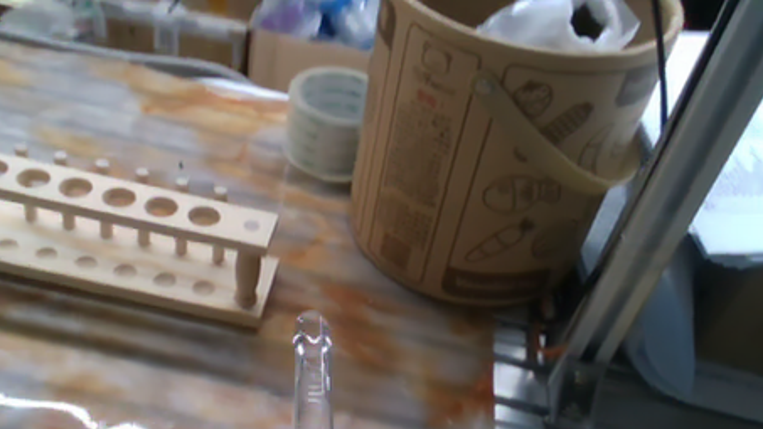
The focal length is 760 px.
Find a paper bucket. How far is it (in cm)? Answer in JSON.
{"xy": [499, 145], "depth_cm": 49.1}
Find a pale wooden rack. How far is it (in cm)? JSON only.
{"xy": [165, 251], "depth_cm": 57.8}
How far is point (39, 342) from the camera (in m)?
0.518
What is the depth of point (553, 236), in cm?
55.5
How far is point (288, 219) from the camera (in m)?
0.645
